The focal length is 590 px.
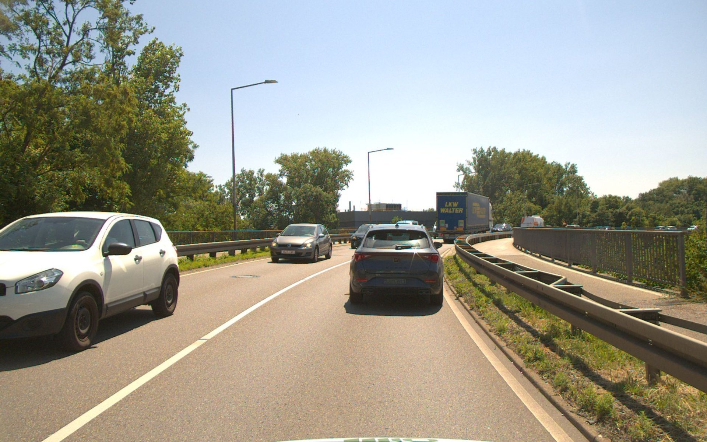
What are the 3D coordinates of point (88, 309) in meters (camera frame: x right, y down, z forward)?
(-3.19, 1.04, 7.00)

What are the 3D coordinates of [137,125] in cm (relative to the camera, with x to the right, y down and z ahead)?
(-815, -324, 2186)

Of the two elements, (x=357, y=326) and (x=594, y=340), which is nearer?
(x=594, y=340)

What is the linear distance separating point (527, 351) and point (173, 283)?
19.0 feet

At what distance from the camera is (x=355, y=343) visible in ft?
24.0

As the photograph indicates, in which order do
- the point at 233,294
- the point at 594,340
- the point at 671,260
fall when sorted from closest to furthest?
the point at 594,340, the point at 671,260, the point at 233,294

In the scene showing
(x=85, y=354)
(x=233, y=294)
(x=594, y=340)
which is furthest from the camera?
(x=233, y=294)

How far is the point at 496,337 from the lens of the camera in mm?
7654

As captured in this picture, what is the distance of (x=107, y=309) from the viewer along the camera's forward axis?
24.7 feet

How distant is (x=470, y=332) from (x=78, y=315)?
16.3 feet

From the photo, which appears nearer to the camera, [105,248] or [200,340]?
[200,340]

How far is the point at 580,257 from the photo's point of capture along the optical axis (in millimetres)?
16011

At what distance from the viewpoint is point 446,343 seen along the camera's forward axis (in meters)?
7.39

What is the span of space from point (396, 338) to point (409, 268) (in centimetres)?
230

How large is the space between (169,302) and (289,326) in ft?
7.56

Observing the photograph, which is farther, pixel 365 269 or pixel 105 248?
pixel 365 269

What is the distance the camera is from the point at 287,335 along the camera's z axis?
7.84 m

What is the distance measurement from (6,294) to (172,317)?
9.81ft

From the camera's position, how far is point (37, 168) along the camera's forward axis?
17.9 m

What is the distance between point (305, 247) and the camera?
22.7 metres

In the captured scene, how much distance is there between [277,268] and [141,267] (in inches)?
431

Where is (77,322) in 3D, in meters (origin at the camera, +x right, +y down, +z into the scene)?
(-3.25, 1.16, 6.86)

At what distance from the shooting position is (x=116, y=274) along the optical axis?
25.1 ft
